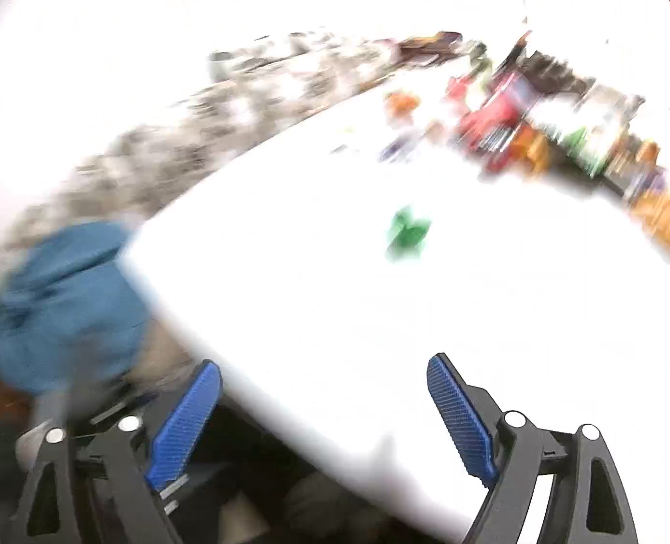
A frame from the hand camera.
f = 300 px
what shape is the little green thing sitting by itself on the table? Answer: it's a small, irregular crumpled-looking shape with a pointy bit or two.
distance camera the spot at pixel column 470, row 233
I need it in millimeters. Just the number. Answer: 238
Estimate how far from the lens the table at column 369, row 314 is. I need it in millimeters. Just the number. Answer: 203
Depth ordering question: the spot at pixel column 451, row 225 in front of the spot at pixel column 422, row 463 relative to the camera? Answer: no
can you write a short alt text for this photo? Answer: a blurry view past two gripper fingers of a white table with a jumble of colourful items at the far side.
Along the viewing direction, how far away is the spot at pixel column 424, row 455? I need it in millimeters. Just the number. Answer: 131
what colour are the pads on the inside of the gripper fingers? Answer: blue
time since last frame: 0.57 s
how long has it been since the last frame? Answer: 0.57 s
